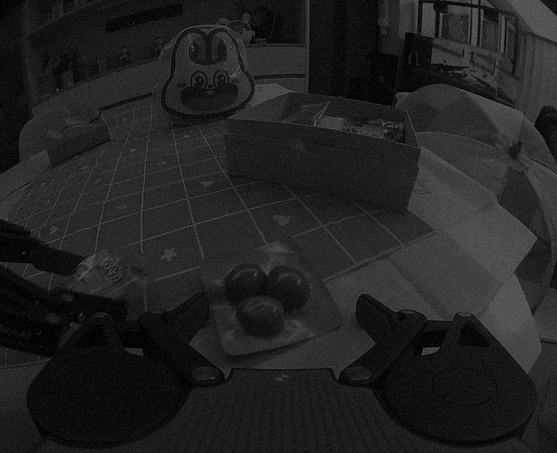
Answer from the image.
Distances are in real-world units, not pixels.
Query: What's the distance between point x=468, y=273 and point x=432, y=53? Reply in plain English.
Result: Straight-line distance, point x=468, y=273 to point x=432, y=53: 2.393 m.
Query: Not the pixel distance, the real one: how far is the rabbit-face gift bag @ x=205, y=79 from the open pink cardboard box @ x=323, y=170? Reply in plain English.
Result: The actual distance between the rabbit-face gift bag @ x=205, y=79 and the open pink cardboard box @ x=323, y=170 is close to 0.355 m.
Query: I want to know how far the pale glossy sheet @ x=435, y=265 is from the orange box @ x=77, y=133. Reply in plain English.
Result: Going straight from the pale glossy sheet @ x=435, y=265 to the orange box @ x=77, y=133 covers 0.630 m.
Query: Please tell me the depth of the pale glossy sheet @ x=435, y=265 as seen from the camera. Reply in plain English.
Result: Seen from the camera, the pale glossy sheet @ x=435, y=265 lies at a depth of 0.182 m.
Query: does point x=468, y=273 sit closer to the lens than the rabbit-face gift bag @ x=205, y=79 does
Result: Yes.
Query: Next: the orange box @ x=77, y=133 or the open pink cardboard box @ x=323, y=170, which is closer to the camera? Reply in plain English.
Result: Comparing how far the orange box @ x=77, y=133 and the open pink cardboard box @ x=323, y=170 are from the camera, the nearer is the open pink cardboard box.
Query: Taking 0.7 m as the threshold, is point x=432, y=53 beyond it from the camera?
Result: Yes.
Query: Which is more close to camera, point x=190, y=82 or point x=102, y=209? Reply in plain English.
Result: Between point x=102, y=209 and point x=190, y=82, the nearer to the camera turns out to be point x=102, y=209.
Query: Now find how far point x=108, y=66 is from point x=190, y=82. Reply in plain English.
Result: Point x=108, y=66 lies at a distance from point x=190, y=82 of about 1.292 m.
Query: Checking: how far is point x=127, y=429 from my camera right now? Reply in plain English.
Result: Point x=127, y=429 has a depth from the camera of 0.032 m.
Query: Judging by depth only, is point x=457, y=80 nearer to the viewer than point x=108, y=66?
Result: No.
